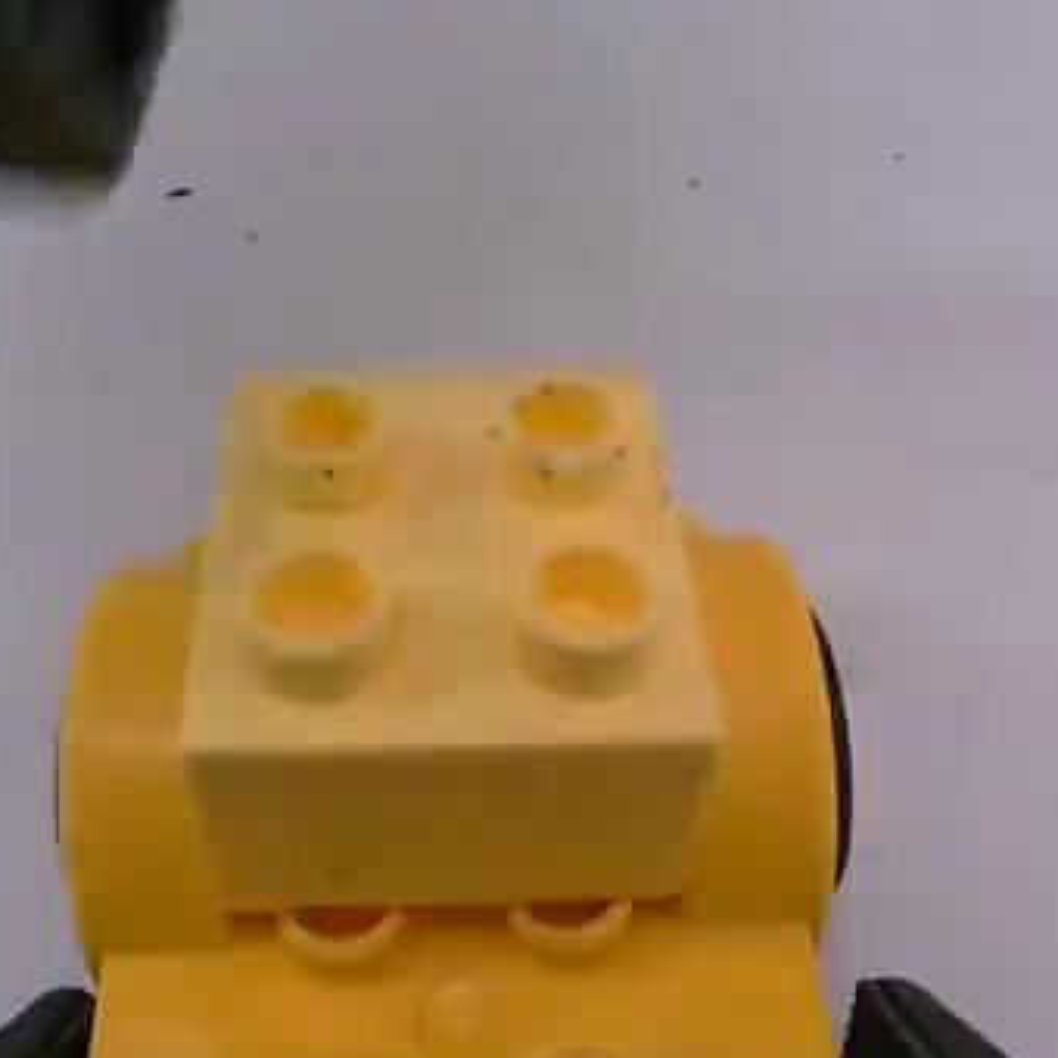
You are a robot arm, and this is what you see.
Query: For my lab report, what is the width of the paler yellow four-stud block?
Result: About 3.3 centimeters.
